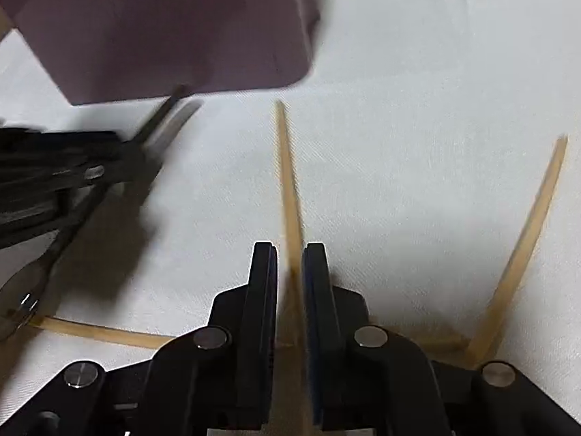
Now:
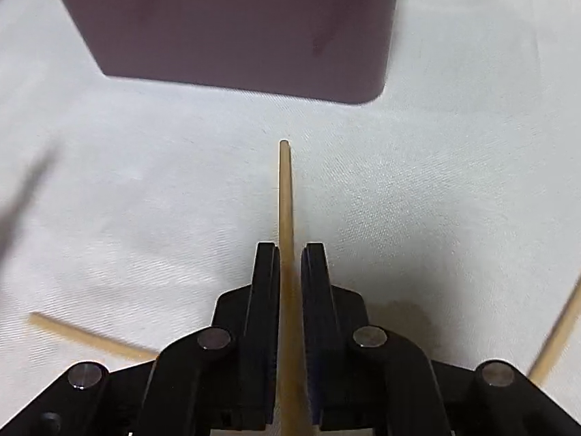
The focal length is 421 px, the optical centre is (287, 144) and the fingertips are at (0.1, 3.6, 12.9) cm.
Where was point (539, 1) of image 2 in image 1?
out of view
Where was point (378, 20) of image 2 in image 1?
[286, 3]
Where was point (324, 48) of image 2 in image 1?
[243, 38]
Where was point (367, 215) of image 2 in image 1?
[298, 183]
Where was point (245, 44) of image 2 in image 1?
[176, 48]
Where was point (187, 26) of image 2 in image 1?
[126, 43]
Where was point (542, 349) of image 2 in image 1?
[499, 283]
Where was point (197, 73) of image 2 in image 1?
[146, 87]
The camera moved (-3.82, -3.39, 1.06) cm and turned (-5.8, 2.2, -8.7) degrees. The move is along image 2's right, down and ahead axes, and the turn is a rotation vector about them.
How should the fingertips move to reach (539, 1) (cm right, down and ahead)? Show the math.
In image 1: out of view, so can't triangulate
Estimated depth ~ 24.4 cm
Right of the camera ~ 17.6 cm
Down from the camera ~ -10.0 cm
From the fingertips = (right, down, depth) - fingertips = (17.6, -10.0, 24.4) - (0.1, 3.6, 12.9) = (17.5, -13.6, 11.5) cm
Between the fingers? no
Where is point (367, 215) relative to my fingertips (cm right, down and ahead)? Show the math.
In image 1: (298, 183)
Lens distortion: small
Corrected for the turn = (298, 183) rotated by (5.8, -2.2, 8.7) degrees = (279, 140)
Parallax in x = 279 - 367 = -88 px
Pixels from centre = 279 - 287 = -8 px
Depth = (focal length * move right - pixels from centre * move ahead) / parallax = (421 * (-3.82) - (-8) * 1.06) / (-88) = (-1608.22 - (-8.48)) / (-88) = -1599.74 / (-88) = 18.2 cm
Right of the camera = (x - centre x) * depth / focal length = (367 - 287) * 18.2 / 421 = 3.5 cm
Down from the camera = (y - centre y) * depth / focal length = (215 - 144) * 18.2 / 421 = 3.1 cm
From the fingertips = (right, down, depth) - fingertips = (3.5, 3.1, 18.2) - (0.1, 3.6, 12.9) = (3.4, -0.5, 5.3) cm
Between the fingers? no
